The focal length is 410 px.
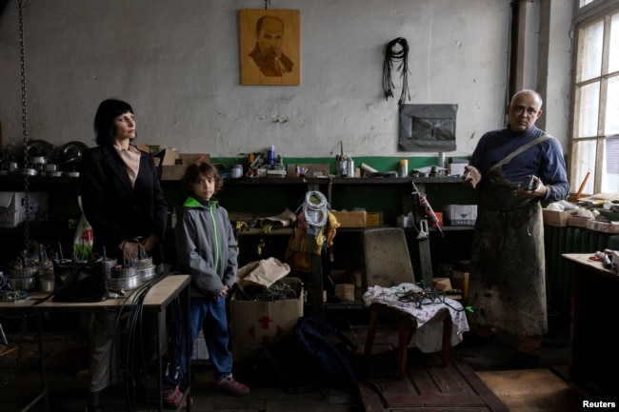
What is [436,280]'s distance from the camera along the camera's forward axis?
408 cm

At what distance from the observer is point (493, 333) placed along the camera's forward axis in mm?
3734

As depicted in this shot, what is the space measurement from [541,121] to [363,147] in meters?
1.87

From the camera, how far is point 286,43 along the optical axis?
424cm

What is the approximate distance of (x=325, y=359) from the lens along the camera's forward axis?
291 centimetres

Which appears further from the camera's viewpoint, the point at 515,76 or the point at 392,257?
the point at 515,76

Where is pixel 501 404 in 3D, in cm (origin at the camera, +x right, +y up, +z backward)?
(123, -127, -263)

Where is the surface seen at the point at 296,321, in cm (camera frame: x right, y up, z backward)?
(-10, -91, -325)

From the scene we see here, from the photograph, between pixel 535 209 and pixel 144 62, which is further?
pixel 144 62

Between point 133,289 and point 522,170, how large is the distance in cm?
283

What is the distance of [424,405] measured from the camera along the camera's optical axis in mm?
2619

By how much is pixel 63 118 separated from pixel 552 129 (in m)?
5.00

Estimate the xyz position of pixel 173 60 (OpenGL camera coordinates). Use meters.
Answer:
(-1.39, 1.49, -4.22)

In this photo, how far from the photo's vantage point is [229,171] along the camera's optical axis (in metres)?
4.19

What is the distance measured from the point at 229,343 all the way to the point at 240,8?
3254 millimetres

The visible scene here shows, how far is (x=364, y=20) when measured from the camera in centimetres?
430

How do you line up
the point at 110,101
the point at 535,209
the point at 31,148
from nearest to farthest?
the point at 110,101 < the point at 535,209 < the point at 31,148

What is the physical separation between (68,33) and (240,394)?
3.86m

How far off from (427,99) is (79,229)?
3625 mm

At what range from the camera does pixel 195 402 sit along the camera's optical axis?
2781 mm

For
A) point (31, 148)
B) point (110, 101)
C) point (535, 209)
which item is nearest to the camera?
point (110, 101)

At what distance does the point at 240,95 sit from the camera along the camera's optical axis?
14.0 ft

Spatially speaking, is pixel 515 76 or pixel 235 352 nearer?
pixel 235 352
